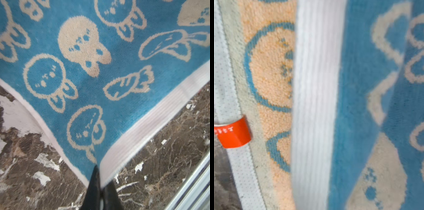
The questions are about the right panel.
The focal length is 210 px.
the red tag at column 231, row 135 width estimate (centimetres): 2.0
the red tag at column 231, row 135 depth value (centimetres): 12.9
